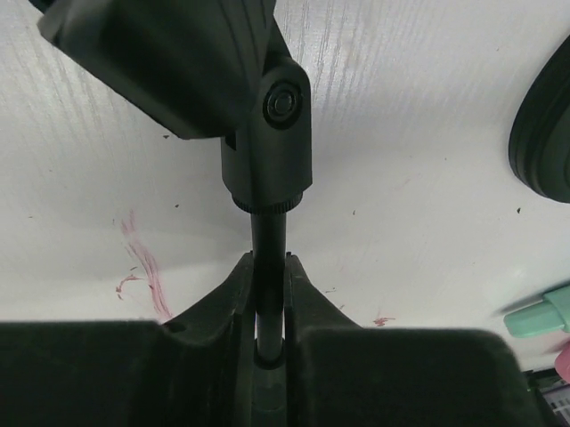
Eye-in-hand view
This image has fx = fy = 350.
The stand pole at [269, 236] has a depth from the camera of 4 inches.
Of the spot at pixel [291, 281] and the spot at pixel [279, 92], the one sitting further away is the spot at pixel [291, 281].
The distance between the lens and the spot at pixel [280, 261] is 5 inches.
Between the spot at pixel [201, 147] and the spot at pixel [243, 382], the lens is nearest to the spot at pixel [243, 382].
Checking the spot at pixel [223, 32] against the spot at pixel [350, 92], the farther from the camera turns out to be the spot at pixel [350, 92].
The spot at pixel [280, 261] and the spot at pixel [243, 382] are 2 inches apart.
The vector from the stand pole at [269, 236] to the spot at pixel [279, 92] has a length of 2 inches.
